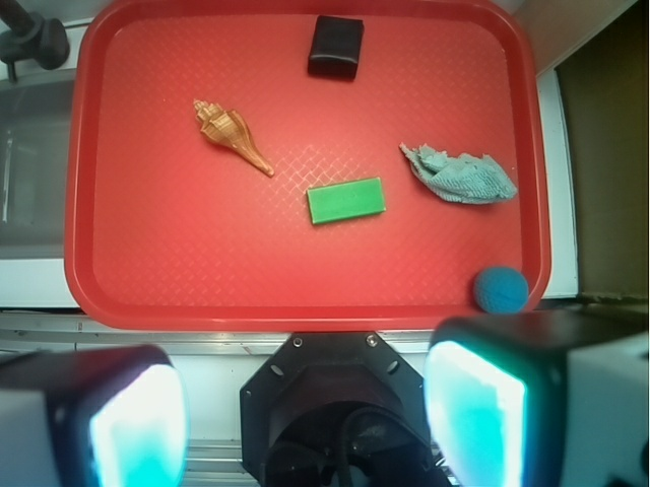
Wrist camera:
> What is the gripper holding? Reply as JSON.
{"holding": null}
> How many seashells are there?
Just one
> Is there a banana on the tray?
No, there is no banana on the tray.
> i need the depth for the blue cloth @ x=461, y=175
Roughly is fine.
0.27 m.
